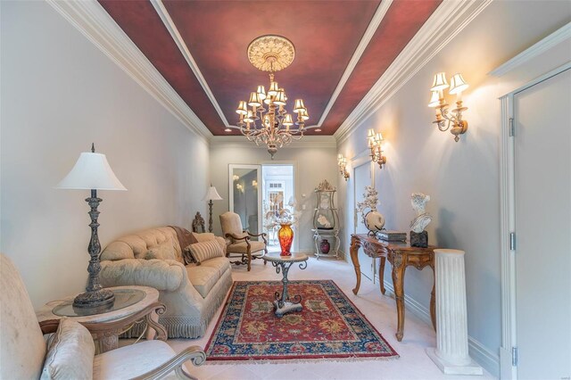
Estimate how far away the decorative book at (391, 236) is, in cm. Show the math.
Endpoints: (375, 235), (407, 237)
Real span ≈ 34.4 cm
Span in pixels = sqrt((407 - 375)^2 + (237 - 235)^2) = 32 px
Focal length ≈ 270 px
Depth = focal length * real span / span in pixels = 270 * 34.4 / 32 = 290.2 cm
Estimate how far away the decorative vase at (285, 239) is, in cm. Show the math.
Endpoints: (285, 222), (285, 256)
Real span ≈ 40.0 cm
Span in pixels = 256 - 222 = 34 px
Depth = focal length * real span / span in pixels = 270 * 40.0 / 34 = 317.6 cm
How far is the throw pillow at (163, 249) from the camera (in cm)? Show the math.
Endpoints: (144, 255), (177, 256)
Real span ≈ 36.7 cm
Span in pixels = sqrt((177 - 144)^2 + (256 - 255)^2) = 33 px
Depth = focal length * real span / span in pixels = 270 * 36.7 / 33 = 300.3 cm
